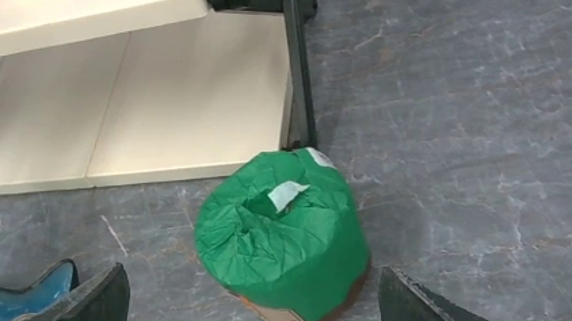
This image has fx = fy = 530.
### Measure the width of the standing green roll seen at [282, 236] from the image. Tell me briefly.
Around 135 millimetres across.

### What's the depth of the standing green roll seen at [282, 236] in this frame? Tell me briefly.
It's about 369 millimetres away.

